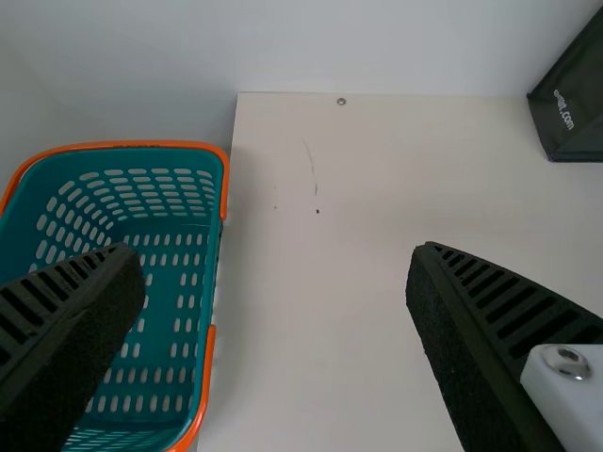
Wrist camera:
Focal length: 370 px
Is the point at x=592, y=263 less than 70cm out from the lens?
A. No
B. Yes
B
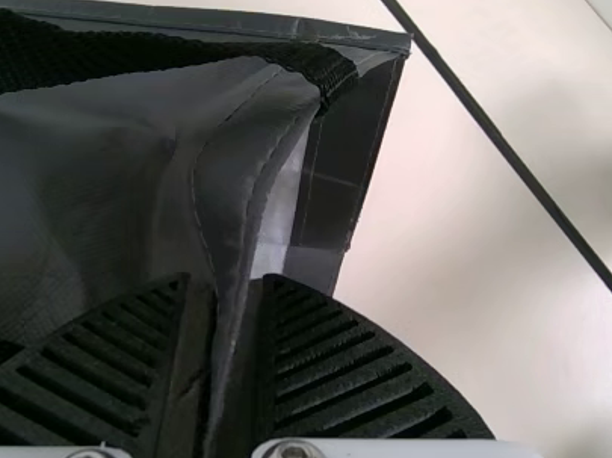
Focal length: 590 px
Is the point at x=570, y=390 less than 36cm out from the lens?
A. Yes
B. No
B
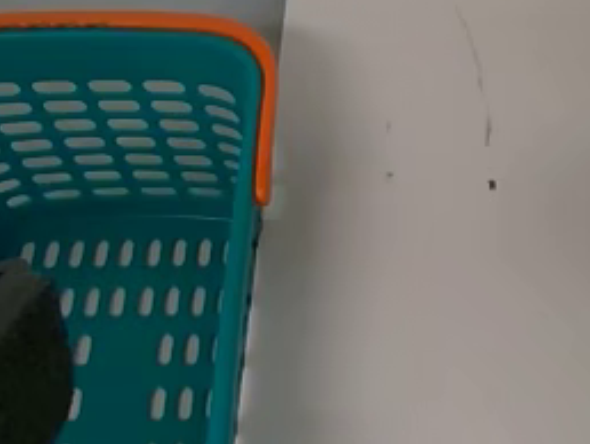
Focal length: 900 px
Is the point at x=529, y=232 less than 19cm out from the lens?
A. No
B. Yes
A
